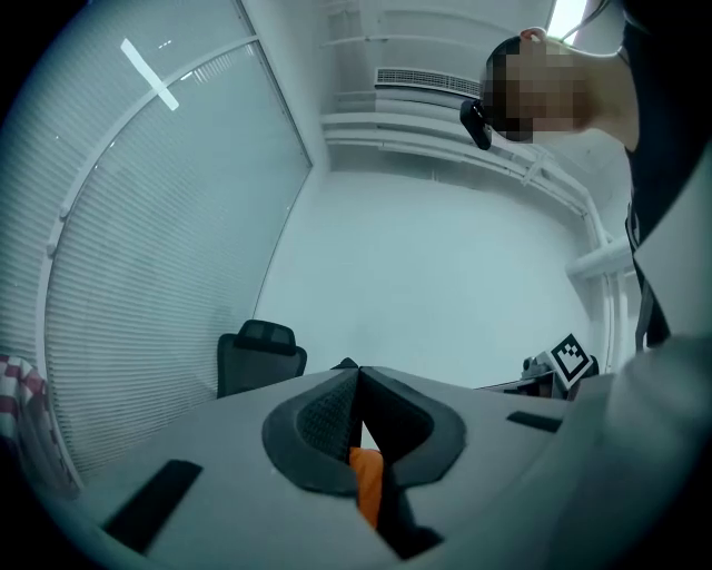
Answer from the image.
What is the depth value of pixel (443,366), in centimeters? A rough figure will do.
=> Approx. 105 cm
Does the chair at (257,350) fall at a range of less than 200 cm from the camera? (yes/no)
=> Yes
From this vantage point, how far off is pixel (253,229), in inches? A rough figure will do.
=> Approx. 36 in
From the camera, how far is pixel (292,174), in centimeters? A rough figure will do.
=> Approx. 114 cm
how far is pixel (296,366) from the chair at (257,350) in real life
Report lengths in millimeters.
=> Approx. 257 mm
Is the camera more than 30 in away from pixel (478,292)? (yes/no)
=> Yes
